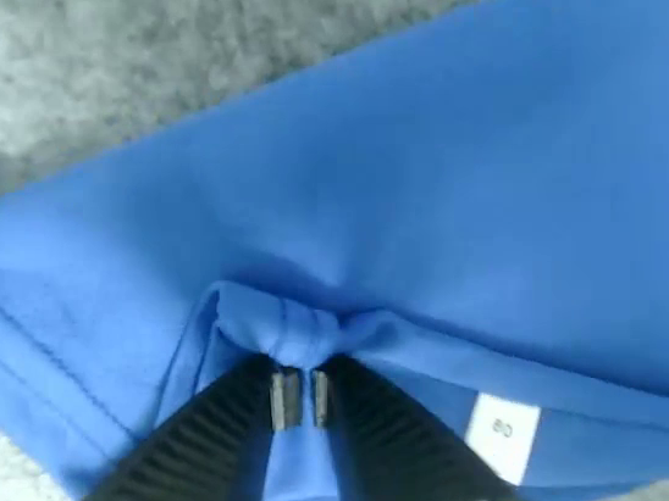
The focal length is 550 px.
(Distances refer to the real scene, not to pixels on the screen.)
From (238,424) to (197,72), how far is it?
7.5 cm

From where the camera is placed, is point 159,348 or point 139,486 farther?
point 159,348

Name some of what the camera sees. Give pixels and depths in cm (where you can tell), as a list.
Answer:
- white label (503,438)
- blue shirt (435,187): 12.3 cm

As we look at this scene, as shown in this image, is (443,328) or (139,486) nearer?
(139,486)

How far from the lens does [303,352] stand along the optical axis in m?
0.127

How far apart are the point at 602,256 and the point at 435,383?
0.175 ft

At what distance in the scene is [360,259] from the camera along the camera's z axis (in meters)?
0.128

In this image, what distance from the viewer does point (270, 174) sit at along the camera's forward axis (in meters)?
0.118

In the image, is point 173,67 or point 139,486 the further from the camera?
point 173,67

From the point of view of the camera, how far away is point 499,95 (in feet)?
0.407

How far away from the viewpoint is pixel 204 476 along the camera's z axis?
0.293 ft

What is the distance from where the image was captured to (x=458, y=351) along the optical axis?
14.2cm

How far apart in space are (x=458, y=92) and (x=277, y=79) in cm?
4.0

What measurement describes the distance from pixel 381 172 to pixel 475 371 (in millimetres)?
59

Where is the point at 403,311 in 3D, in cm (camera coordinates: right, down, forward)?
(1.7, 1.5, 13.5)

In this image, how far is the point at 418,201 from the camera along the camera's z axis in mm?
124

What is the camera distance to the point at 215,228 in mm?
121

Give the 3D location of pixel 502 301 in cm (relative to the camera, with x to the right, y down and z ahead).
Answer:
(4.3, 1.3, 14.2)
